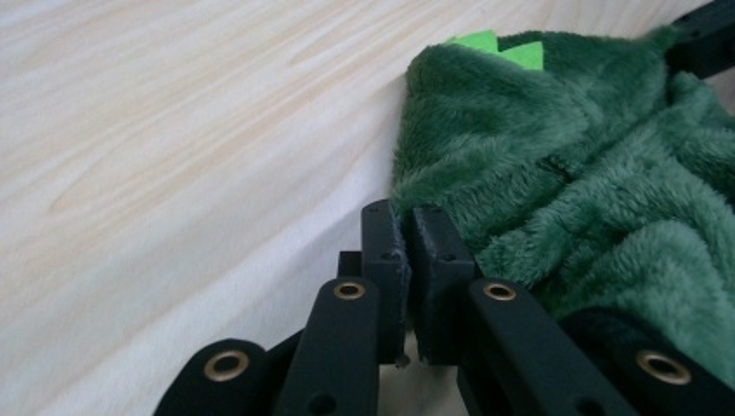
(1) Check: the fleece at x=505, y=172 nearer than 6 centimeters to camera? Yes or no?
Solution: no
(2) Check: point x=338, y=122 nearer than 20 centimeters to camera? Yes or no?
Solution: yes
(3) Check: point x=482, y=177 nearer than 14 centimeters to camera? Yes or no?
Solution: yes
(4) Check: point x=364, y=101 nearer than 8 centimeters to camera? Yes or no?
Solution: no
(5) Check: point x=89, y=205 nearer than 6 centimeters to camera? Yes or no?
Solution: no
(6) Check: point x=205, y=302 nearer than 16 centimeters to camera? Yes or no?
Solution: yes
